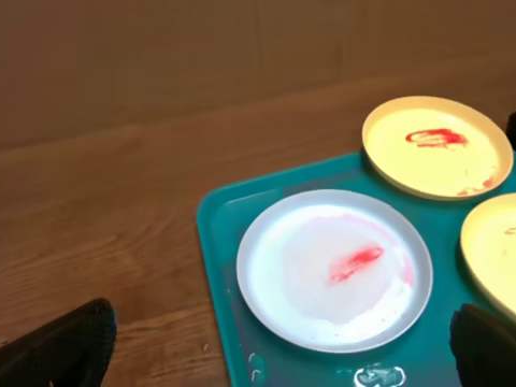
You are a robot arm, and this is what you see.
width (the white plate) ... 0.181 m
